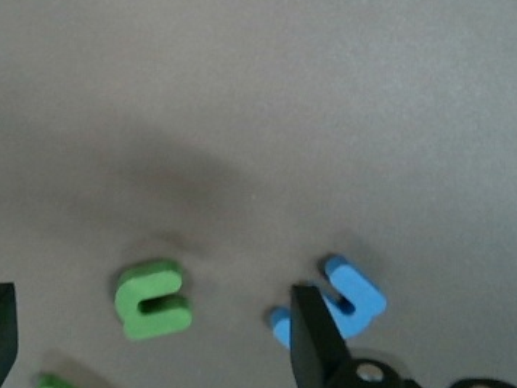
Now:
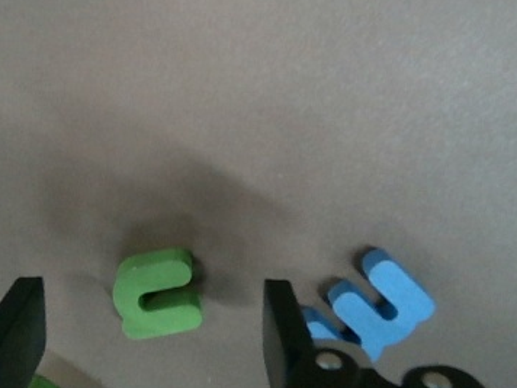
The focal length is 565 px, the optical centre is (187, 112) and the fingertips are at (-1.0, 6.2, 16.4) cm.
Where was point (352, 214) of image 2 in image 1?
[315, 226]
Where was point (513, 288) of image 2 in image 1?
[452, 285]
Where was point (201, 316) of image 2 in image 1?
[190, 317]
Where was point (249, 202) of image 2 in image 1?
[227, 218]
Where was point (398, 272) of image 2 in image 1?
[355, 274]
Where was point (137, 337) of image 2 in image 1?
[136, 338]
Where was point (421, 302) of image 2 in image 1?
[375, 300]
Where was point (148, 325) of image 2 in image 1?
[145, 327]
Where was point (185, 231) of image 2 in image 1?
[173, 242]
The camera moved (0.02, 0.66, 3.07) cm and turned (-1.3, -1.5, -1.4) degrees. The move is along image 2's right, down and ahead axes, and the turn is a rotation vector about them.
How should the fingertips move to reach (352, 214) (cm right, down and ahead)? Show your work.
Same point in image 1: (315, 226)
Lens distortion: small
Without the rotation = (315, 226) rotated by (1.3, 1.5, 1.4) degrees = (327, 217)
Disparity in x = 327 − 352 = -25 px
Pixels from centre = 327 − 187 = 140 px
Depth = (focal length × move right − pixels from centre × move ahead) / disparity = (565 × 0.02 − 140 × 3.07) / (-25) = (11.3 − 429.8) / (-25) = -418.5 / (-25) = 16.7 cm
Right of the camera = (x − centre x) × depth / focal length = (352 − 187) × 16.7 / 565 = 4.9 cm
Down from the camera = (y − centre y) × depth / focal length = (214 − 112) × 16.7 / 565 = 3.0 cm
From the fingertips = (right, down, depth) − fingertips = (4.9, 3.0, 16.7) − (-1.0, 6.2, 16.4) = (5.9, -3.2, 0.3) cm
Between the fingers? no
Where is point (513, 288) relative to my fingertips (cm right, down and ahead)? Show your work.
Same point in image 1: (452, 285)
Lens distortion: small
Without the rotation = (452, 285) rotated by (1.3, 1.5, 1.4) degrees = (464, 280)
Disparity in x = 464 − 513 = -49 px
Pixels from centre = 464 − 187 = 277 px
Depth = (focal length × move right − pixels from centre × move ahead) / disparity = (565 × 0.02 − 277 × 3.07) / (-49) = (11.3 − 850.39) / (-49) = -839.09 / (-49) = 17.1 cm
Right of the camera ≈ 10.0 cm
Down from the camera ≈ 5.4 cm
From the fingertips = (right, down, depth) − fingertips = (10.0, 5.4, 17.1) − (-1.0, 6.2, 16.4) = (11.0, -0.8, 0.7) cm
Between the fingers? no
